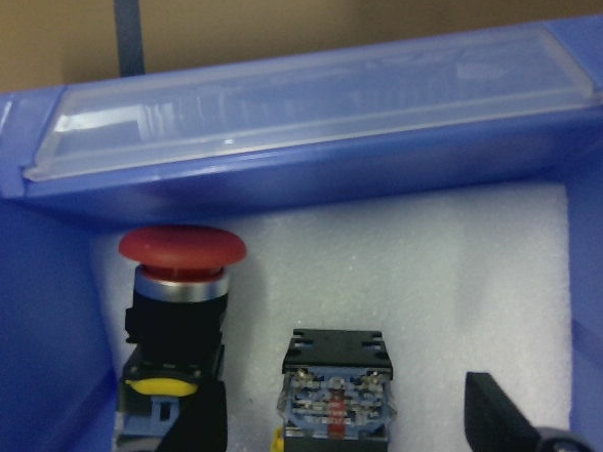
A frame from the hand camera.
Question: I need to know: is point [531, 100] nearer the camera than point [390, 23] is?
A. Yes
B. No
Answer: A.

Question: whether point [526, 99] is farther from the viewer than point [83, 343]
A. Yes
B. No
Answer: B.

Question: How much more distant than point [350, 119] is point [7, 68]?
A. 15 mm
B. 36 mm
C. 55 mm
D. 23 mm
Answer: C.

Question: camera to point [104, 200] distance pls
A. 86 mm
B. 142 mm
Answer: B.

